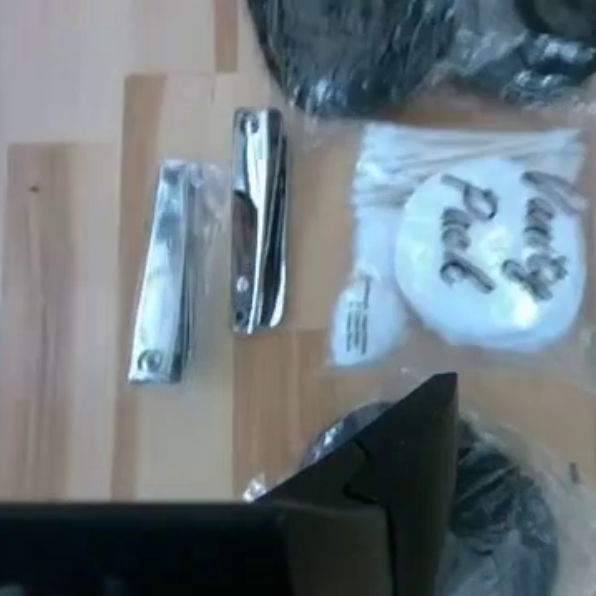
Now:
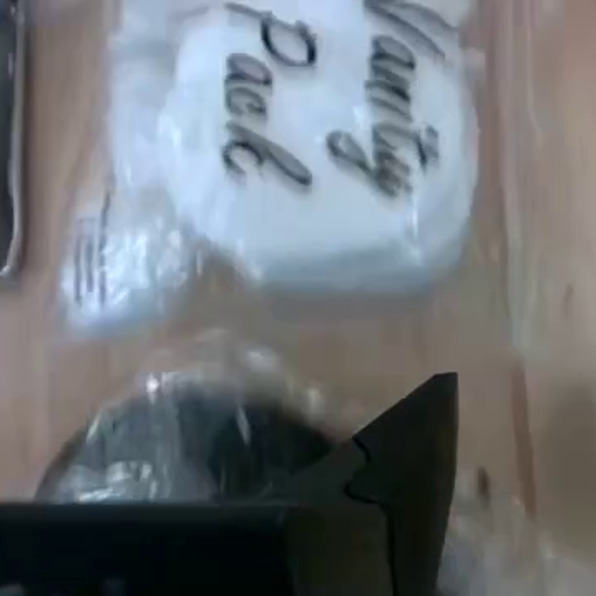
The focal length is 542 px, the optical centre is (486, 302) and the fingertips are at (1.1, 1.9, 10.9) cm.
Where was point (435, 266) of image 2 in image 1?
[553, 335]
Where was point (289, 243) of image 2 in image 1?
[474, 323]
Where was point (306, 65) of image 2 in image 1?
[491, 216]
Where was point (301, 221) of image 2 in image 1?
[484, 311]
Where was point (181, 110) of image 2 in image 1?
[415, 240]
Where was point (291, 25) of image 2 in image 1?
[483, 190]
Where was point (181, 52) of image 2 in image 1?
[415, 203]
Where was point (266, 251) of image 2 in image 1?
[459, 327]
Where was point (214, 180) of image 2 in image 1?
[433, 283]
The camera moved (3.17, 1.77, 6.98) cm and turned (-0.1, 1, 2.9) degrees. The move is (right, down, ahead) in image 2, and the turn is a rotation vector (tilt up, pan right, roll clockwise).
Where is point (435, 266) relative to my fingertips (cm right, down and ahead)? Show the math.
In image 1: (553, 335)
Lens distortion: small
Corrected for the turn = (553, 335) rotated by (0.1, -1, -2.9) degrees = (545, 331)
Shift in x = 545 - 435 = 110 px
Pixels from centre = 545 - 486 = 59 px
Depth = (focal length × move right - pixels from centre × move ahead) / shift = (542 × 3.17 - 59 × 6.98) / 110 = (1718.14 - 411.82) / 110 = 1306.32 / 110 = 11.9 cm
Right of the camera = (x - centre x) × depth / focal length = (435 - 486) × 11.9 / 542 = -1.1 cm
Down from the camera = (y - centre y) × depth / focal length = (266 - 302) × 11.9 / 542 = -0.8 cm
From the fingertips = (right, down, depth) - fingertips = (-1.1, -0.8, 11.9) - (1.1, 1.9, 10.9) = (-2.2, -2.7, 1.0) cm
If I closed now, would that point be between the fingertips? no
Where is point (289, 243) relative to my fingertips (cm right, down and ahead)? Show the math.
In image 1: (474, 323)
Lens distortion: small
Corrected for the turn = (474, 323) rotated by (0.1, -1, -2.9) degrees = (466, 323)
Shift in x = 466 - 289 = 177 px
Pixels from centre = 466 - 486 = -20 px
Depth = (focal length × move right - pixels from centre × move ahead) / shift = (542 × 3.17 - (-20) × 6.98) / 177 = (1718.14 - (-139.6)) / 177 = 1857.74 / 177 = 10.5 cm
Right of the camera = (x - centre x) × depth / focal length = (289 - 486) × 10.5 / 542 = -3.8 cm
Down from the camera = (y - centre y) × depth / focal length = (243 - 302) × 10.5 / 542 = -1.1 cm
From the fingertips = (right, down, depth) - fingertips = (-3.8, -1.1, 10.5) - (1.1, 1.9, 10.9) = (-4.9, -3.0, -0.4) cm
If I closed now, would that point be between the fingertips? no
